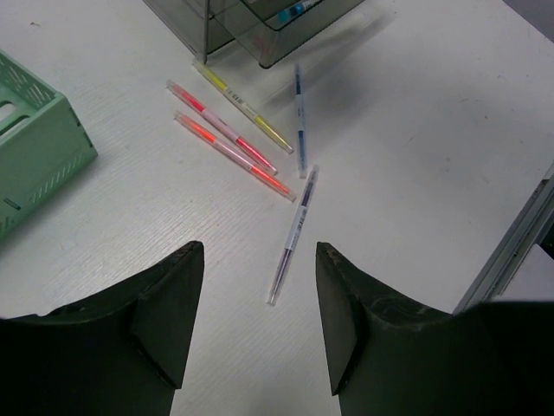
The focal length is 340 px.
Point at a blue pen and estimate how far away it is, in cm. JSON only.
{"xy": [303, 164], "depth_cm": 37.2}
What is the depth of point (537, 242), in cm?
40.1
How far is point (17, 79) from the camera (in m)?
0.282
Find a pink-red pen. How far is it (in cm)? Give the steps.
Location: (182, 94)
Endpoints: (167, 81), (276, 172)
Size in the image = sqrt((276 - 167)^2 + (172 - 81)^2) = 142 px
Physical size: about 15.7 cm
Distance = focal length * physical size / size in the image = 340 * 15.7 / 142 = 37.6 cm
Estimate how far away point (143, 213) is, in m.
0.321
